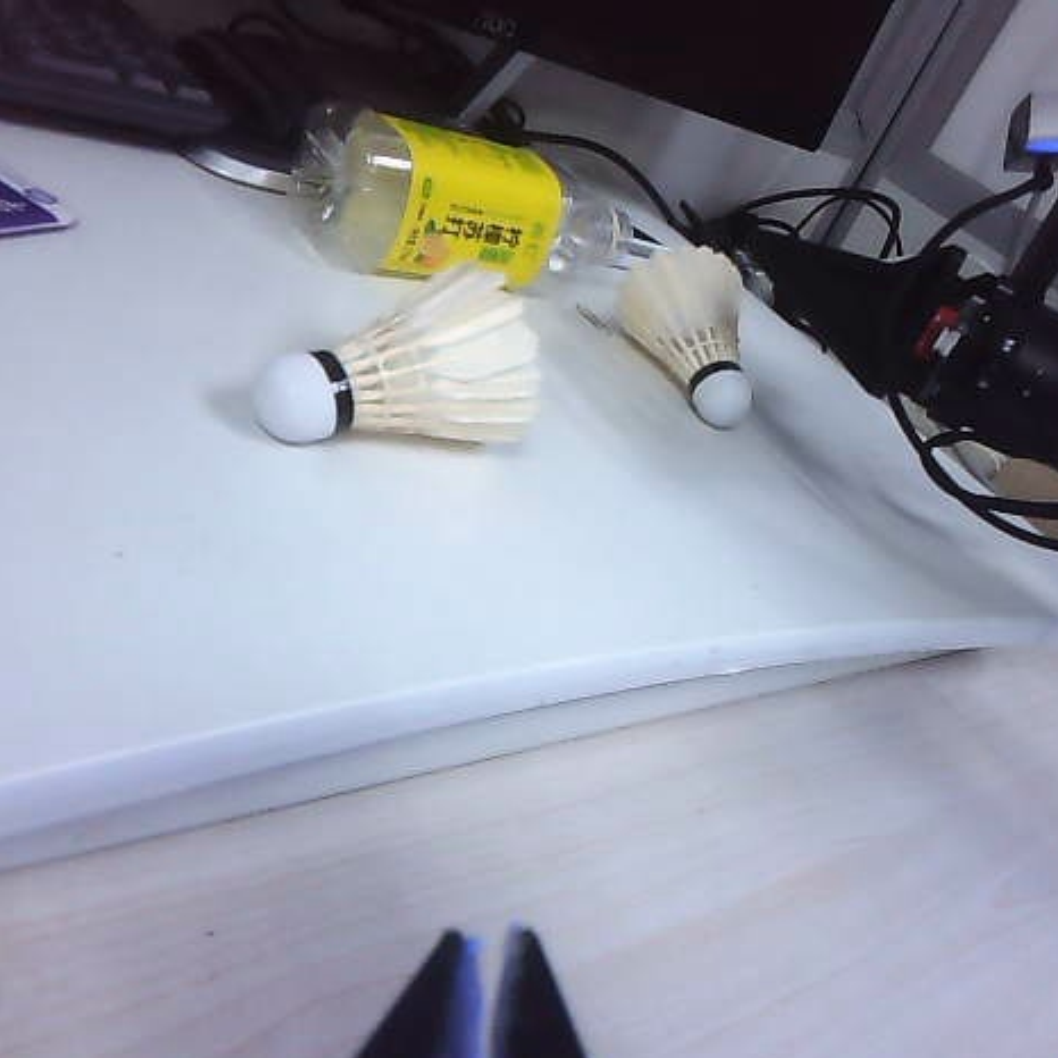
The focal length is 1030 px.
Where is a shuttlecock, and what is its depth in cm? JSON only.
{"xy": [443, 368], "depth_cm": 32.8}
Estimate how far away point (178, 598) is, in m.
0.25
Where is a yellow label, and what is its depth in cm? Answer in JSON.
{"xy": [482, 203], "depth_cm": 45.1}
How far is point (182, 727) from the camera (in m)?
0.22
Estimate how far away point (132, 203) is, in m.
0.41
